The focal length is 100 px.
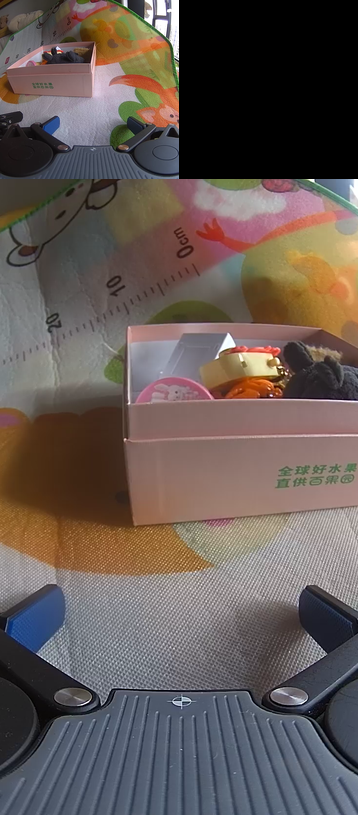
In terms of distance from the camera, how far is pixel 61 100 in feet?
0.63

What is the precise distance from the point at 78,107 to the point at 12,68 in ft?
0.54

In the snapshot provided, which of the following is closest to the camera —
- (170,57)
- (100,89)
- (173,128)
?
(173,128)

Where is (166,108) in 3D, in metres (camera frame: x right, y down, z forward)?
(0.158, 0.038, 0.164)

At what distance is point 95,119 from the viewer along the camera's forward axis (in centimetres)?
15.6

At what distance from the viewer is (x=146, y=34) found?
0.965 ft

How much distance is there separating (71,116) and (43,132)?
9.3 cm

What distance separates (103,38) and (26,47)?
490 millimetres

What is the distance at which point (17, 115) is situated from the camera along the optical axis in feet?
0.46

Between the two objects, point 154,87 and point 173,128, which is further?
point 154,87

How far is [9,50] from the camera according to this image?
545 mm

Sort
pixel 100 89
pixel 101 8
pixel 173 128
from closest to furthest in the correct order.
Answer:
pixel 173 128 → pixel 100 89 → pixel 101 8

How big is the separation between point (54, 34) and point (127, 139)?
1.708 ft

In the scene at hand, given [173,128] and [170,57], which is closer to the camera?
[173,128]

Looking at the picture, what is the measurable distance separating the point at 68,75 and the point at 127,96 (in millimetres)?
121

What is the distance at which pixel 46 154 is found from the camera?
0.04 meters

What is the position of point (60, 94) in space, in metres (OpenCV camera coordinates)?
(-0.058, 0.011, 0.200)

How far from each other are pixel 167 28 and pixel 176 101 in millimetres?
2716

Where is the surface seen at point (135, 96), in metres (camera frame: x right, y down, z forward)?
(0.096, 0.014, 0.198)

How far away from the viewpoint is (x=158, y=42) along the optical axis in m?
0.28

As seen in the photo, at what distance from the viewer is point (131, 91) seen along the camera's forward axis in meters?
0.21

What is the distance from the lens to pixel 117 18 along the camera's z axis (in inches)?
12.06

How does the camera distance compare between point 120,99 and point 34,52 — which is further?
point 34,52
